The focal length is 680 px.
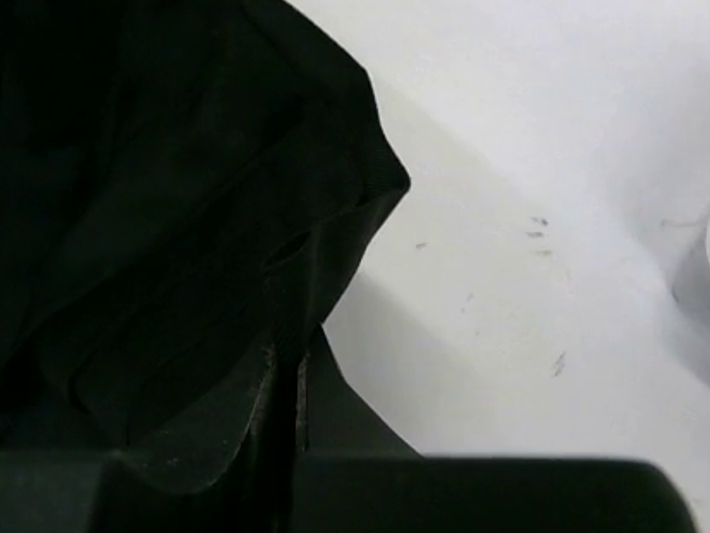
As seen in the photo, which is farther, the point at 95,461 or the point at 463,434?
the point at 463,434

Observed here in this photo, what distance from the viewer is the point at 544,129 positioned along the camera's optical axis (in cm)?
49.0

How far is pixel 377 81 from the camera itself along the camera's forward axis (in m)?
0.48

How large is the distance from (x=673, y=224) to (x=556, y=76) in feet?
0.44

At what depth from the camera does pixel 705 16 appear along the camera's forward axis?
21.15 inches

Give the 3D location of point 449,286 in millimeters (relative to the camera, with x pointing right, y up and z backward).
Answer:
(62, -13, -448)

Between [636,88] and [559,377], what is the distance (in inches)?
9.03

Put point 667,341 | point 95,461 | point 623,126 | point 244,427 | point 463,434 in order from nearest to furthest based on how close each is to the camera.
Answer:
point 95,461, point 244,427, point 463,434, point 667,341, point 623,126

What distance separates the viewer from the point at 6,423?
0.34 m

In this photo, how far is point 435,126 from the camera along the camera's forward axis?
477mm

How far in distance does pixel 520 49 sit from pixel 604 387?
25.0cm

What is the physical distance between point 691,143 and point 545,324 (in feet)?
0.61

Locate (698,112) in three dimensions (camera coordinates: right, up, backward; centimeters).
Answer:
(25.7, 11.6, -51.2)

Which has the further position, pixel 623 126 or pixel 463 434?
pixel 623 126

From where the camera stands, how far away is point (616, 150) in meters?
0.49

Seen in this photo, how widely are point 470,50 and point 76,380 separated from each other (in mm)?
353

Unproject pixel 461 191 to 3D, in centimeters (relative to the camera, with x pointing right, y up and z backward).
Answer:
(7.3, 5.1, -46.7)

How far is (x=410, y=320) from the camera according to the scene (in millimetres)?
438

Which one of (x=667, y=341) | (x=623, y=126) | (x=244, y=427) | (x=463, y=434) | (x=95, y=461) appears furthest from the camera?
(x=623, y=126)

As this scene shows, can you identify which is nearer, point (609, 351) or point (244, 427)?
point (244, 427)

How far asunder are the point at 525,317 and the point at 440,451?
0.10 m

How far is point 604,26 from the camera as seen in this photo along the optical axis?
52.1 cm

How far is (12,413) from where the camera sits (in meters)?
0.34
